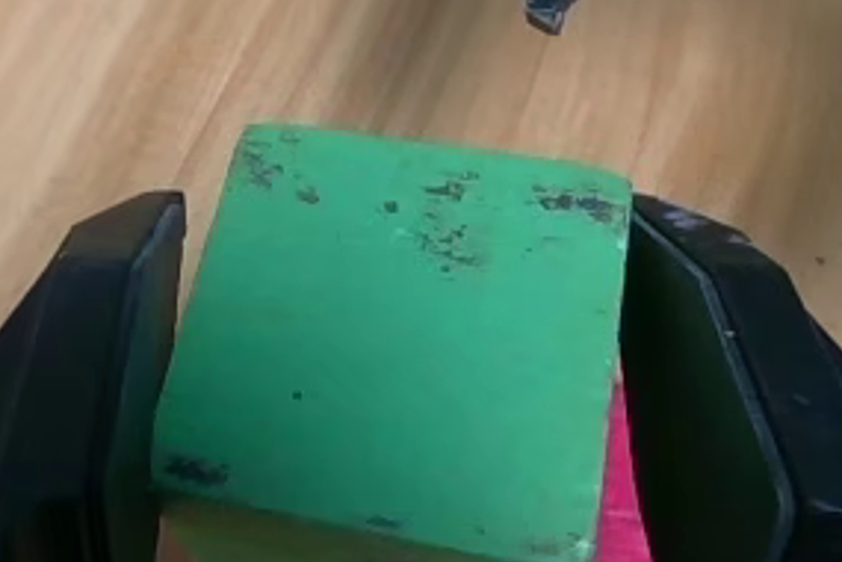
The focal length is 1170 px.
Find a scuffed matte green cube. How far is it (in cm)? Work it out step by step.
Location: (382, 421)
Edges: (174, 355), (607, 414)
Size in the image = √((607 - 174)² + (414 - 355)²) = 437 px
Actual size ≈ 3.8 cm
Depth = focal length · actual size / size in the image = 1170 · 3.8 / 437 = 10.2 cm
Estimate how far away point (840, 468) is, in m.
0.08
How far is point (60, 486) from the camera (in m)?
0.08
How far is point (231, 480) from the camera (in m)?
0.10
